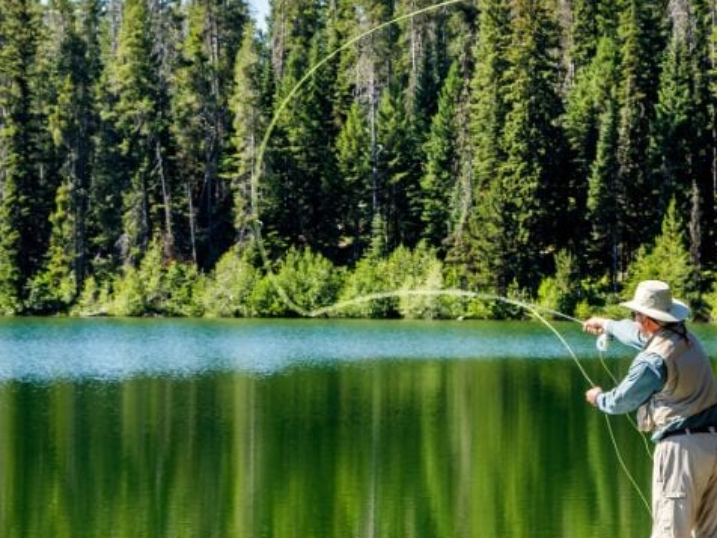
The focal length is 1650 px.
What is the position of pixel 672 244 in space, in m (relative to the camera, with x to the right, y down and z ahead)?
(13.13, -1.01, 68.75)

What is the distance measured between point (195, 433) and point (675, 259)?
4278 centimetres

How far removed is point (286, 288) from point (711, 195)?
2089cm

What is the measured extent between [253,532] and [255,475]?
444cm

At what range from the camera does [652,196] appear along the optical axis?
73316mm

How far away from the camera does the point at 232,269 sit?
74.2 metres

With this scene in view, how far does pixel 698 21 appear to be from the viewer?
78775mm

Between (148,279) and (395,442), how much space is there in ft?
168

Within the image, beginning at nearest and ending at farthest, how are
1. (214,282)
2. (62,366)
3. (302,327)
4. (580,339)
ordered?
(62,366) → (580,339) → (302,327) → (214,282)

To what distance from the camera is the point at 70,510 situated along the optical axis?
20348 mm

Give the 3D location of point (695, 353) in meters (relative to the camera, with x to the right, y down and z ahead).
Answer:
(1.71, 0.43, 8.34)

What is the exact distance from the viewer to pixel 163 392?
35.9 meters

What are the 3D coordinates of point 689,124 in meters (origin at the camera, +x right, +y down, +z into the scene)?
(15.02, -6.57, 74.56)

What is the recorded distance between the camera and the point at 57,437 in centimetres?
2778

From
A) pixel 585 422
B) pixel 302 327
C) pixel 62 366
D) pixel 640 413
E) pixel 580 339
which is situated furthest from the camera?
pixel 302 327

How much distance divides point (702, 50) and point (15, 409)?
53279 millimetres

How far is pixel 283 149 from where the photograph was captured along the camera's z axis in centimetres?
7522

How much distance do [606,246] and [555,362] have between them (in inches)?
1163

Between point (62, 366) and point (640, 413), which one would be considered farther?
point (62, 366)

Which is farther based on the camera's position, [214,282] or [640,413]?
[214,282]

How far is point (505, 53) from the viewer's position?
72.2m

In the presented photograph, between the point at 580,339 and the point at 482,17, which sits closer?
the point at 580,339

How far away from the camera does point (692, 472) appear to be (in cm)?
834
